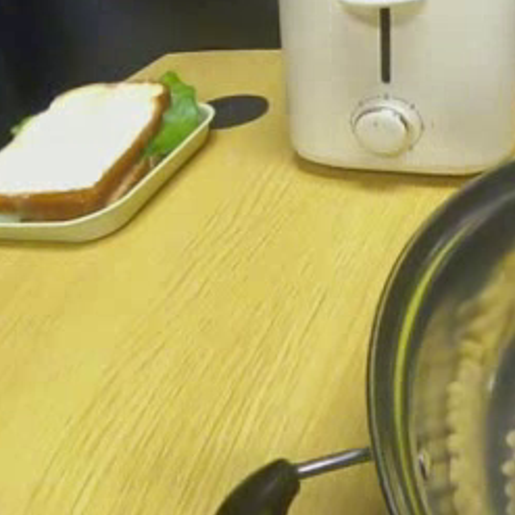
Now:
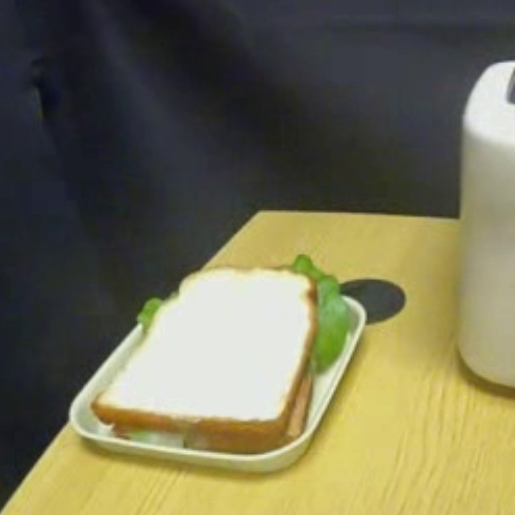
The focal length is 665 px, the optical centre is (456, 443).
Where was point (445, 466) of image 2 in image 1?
[247, 235]
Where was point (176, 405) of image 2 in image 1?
[15, 187]
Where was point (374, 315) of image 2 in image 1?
[228, 118]
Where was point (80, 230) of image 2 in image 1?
[8, 89]
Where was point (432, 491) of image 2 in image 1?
[226, 253]
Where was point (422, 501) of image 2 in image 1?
[213, 262]
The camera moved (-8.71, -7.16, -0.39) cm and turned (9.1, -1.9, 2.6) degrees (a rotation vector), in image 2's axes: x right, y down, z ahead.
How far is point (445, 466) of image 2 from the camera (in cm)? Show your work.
Match in image 1: (247, 235)
Lens distortion: too large to triangulate
Depth ~ 31.0 cm
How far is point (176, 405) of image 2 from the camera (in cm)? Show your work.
Match in image 1: (15, 187)
Lens distortion: too large to triangulate
Depth ~ 28.8 cm
